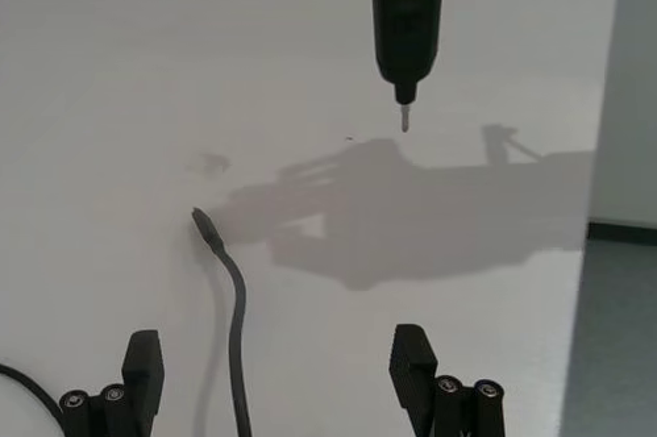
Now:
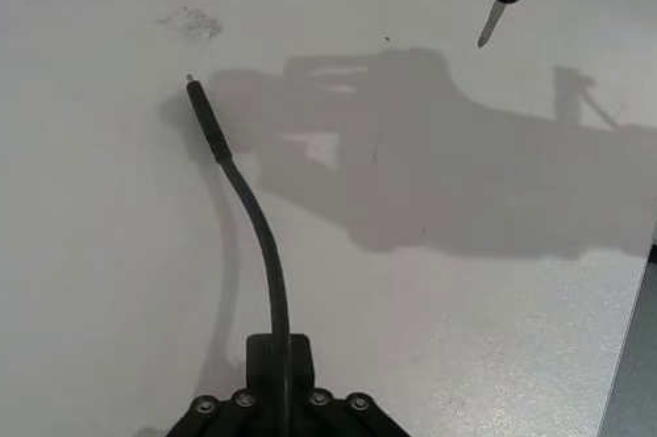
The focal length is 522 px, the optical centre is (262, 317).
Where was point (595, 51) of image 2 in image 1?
[513, 107]
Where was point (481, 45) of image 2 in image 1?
[421, 125]
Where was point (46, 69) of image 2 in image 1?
[115, 217]
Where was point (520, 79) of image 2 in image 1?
[456, 142]
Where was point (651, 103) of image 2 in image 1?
[565, 134]
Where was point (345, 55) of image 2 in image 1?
[320, 158]
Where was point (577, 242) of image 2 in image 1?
[522, 251]
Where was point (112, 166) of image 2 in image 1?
[167, 272]
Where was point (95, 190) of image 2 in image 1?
[158, 290]
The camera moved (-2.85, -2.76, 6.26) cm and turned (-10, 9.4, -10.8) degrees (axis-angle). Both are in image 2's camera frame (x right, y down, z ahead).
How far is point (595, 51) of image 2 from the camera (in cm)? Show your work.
Same point in image 1: (513, 107)
Lens distortion: small
Without the rotation = (513, 107) rotated by (10, -9.4, 10.8) degrees = (473, 58)
Parallax in x = 473 - 595 = -122 px
Pixels from centre = 473 - 262 = 211 px
Depth = (focal length · move right - pixels from centre · move ahead) / parallax = (522 · (-2.85) - 211 · 6.26) / (-122) = (-1487.7 - 1320.86) / (-122) = -2808.56 / (-122) = 23.0 cm
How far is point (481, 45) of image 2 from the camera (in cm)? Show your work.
Same point in image 1: (421, 125)
Lens distortion: small
Without the rotation = (421, 125) rotated by (10, -9.4, 10.8) degrees = (382, 52)
Parallax in x = 382 - 481 = -99 px
Pixels from centre = 382 - 262 = 120 px
Depth = (focal length · move right - pixels from centre · move ahead) / parallax = (522 · (-2.85) - 120 · 6.26) / (-99) = (-1487.7 - 751.2) / (-99) = -2238.9 / (-99) = 22.6 cm
